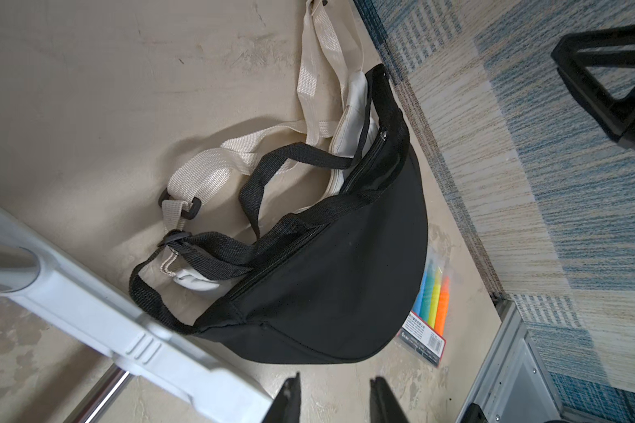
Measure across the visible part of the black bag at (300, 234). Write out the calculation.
True size ≈ 22.2 cm
Opposite edges: (251, 174), (387, 342)
Apparent size = sqrt((387 - 251)^2 + (342 - 174)^2) = 216 px
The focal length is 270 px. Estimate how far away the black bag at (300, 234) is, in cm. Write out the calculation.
Depth = focal length * true size / apparent size = 270 * 22.2 / 216 = 27.8 cm
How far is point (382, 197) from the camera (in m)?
0.321
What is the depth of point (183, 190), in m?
0.229
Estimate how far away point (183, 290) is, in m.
0.231
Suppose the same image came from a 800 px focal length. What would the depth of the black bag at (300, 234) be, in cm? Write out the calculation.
Depth = focal length * true size / apparent size = 800 * 22.2 / 216 = 82.2 cm
